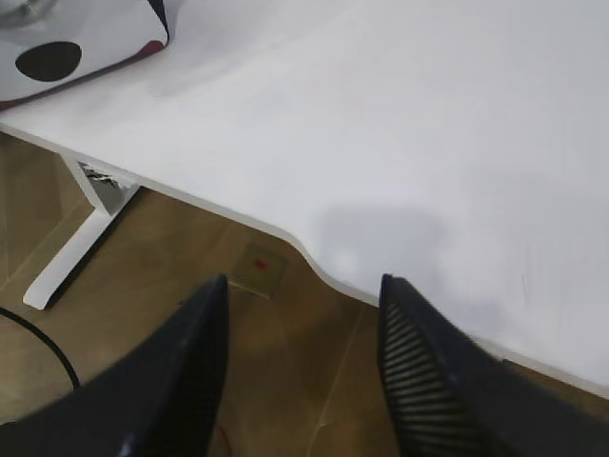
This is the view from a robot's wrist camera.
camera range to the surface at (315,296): 1245 millimetres.
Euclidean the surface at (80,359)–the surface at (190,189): 948 millimetres.
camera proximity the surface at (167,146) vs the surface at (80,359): The surface at (167,146).
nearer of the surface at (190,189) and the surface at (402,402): The surface at (402,402).
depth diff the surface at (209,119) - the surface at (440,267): 83 millimetres.
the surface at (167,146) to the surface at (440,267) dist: 251 millimetres.
